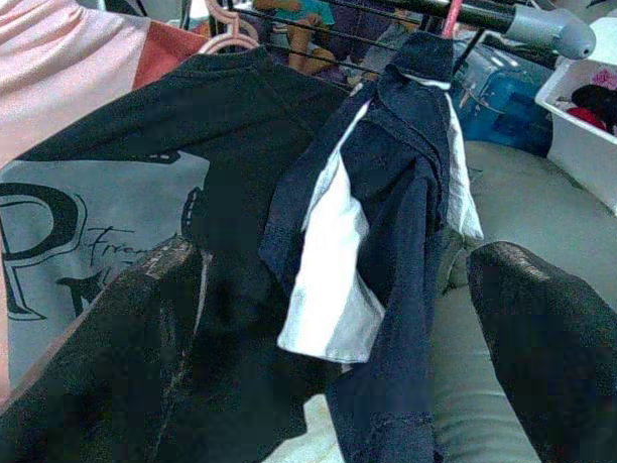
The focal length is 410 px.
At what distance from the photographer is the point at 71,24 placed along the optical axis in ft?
1.191

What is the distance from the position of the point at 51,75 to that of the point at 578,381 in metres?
0.442

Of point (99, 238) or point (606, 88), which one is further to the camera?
point (606, 88)

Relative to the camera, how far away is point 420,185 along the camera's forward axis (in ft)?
0.896

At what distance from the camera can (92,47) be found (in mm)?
382

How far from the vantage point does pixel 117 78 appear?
0.411 metres

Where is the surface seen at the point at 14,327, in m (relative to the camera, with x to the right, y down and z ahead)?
(-0.236, 0.077, 0.326)

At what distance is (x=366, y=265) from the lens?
0.307m

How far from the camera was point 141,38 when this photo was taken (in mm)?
412

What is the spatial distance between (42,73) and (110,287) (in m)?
0.382

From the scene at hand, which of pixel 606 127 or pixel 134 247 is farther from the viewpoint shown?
pixel 606 127

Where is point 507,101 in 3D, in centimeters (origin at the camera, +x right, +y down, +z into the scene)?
(46.9, -30.7, 96.3)

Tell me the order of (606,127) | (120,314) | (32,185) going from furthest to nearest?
(606,127), (32,185), (120,314)

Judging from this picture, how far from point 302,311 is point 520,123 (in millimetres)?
914

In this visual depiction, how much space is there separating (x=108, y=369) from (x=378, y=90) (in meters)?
0.280

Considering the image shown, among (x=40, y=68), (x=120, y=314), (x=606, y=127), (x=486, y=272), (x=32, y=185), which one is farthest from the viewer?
(x=606, y=127)

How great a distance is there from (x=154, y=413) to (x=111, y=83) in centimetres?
41.7

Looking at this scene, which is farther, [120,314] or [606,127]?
[606,127]

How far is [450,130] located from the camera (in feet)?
1.012

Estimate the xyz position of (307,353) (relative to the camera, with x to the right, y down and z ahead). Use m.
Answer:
(0.000, 0.085, 0.287)

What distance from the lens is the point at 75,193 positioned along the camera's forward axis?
30.4cm

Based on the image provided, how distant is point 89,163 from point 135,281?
26.4 cm

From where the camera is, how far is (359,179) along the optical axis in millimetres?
300
